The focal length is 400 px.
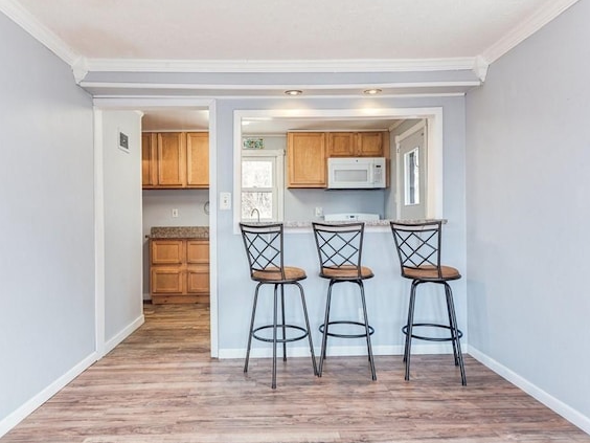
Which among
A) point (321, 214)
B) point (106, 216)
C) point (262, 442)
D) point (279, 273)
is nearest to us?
point (262, 442)

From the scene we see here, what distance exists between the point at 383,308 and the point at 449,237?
742mm

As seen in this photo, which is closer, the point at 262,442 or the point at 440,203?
the point at 262,442

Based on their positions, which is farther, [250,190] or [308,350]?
[250,190]

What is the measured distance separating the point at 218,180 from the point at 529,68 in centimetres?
213

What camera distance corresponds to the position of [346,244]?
2.93 meters

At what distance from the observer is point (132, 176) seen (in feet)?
12.7

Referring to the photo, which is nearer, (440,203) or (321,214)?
(440,203)

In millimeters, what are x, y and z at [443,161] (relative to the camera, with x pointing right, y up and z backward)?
(1128, 456, -3114)

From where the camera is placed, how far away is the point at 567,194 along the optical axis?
210 centimetres

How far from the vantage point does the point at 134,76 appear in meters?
2.81

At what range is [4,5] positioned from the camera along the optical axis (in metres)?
1.93

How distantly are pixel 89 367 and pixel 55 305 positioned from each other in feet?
2.25

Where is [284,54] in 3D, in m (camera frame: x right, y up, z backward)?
(-0.08, 1.13, -2.73)

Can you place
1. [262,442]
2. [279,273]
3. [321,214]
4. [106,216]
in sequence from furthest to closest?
[321,214]
[106,216]
[279,273]
[262,442]

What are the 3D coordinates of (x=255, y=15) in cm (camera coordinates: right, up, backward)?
(-21, 112, -218)

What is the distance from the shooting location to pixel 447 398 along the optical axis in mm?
2367

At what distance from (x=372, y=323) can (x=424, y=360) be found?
0.45m

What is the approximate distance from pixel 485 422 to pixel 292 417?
991 mm

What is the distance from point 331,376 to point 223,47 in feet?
7.45

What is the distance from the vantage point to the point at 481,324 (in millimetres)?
2937

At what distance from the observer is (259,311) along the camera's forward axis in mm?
3081

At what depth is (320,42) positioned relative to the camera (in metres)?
2.53
